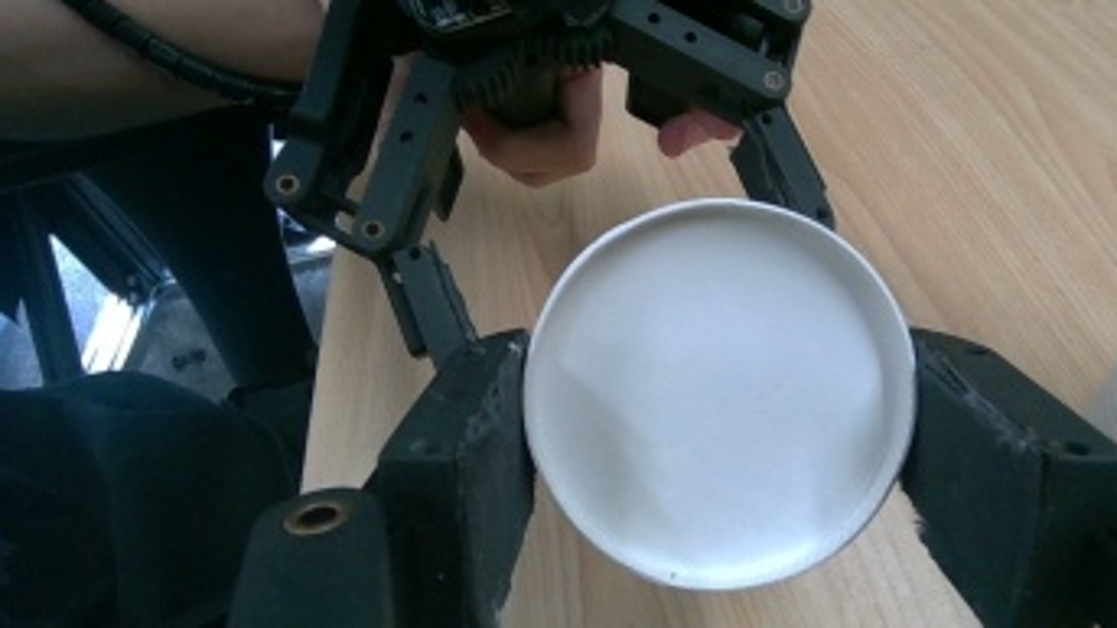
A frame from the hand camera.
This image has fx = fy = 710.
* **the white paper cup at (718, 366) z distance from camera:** 3.6 inches
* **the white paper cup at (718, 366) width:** 2.0 inches
